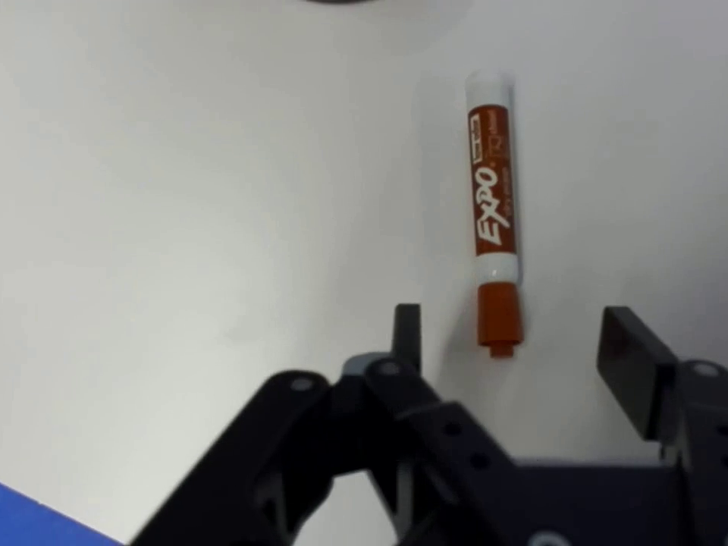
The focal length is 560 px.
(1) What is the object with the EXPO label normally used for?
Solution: It is normally used for writing on a whiteboard.
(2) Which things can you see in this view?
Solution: I can see a marker, black gripper fingers, a pale surface, a blue patch in the lower left corner and part of a dark curved object at the top edge.
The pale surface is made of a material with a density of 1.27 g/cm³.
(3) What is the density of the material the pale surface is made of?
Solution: 1.27 g/cm³
(4) Estimate, in the real 3D scene, the distance from the marker @ column 493, row 182 to pixel column 342, row 400.
Solution: 0.135 m
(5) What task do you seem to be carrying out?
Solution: Reaching to pick up the marker
